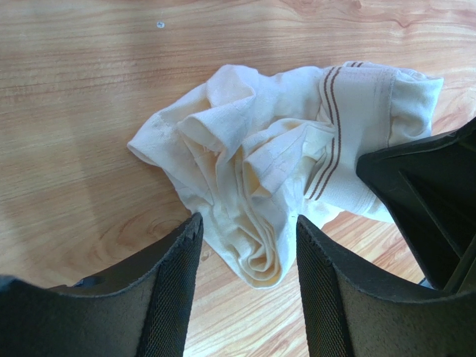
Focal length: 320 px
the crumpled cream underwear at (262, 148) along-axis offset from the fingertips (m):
0.018
